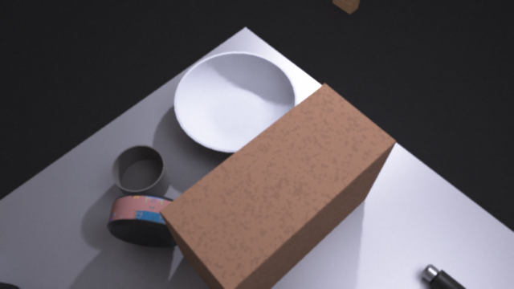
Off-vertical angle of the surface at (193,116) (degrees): 50
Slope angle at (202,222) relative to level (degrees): 0
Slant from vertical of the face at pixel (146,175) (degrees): 90
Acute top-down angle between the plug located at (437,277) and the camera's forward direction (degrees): 46
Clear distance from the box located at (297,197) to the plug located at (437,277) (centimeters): 10.0
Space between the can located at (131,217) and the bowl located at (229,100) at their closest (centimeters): 8.3
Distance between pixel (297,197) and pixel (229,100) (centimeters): 25.9
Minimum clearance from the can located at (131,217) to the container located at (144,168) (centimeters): 1.7
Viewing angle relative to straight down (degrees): 30
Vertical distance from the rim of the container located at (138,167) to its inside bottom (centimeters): 3.5
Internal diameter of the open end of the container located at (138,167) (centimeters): 5.9
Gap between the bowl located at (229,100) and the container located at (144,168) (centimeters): 4.1
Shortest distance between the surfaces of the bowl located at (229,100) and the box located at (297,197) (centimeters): 2.7
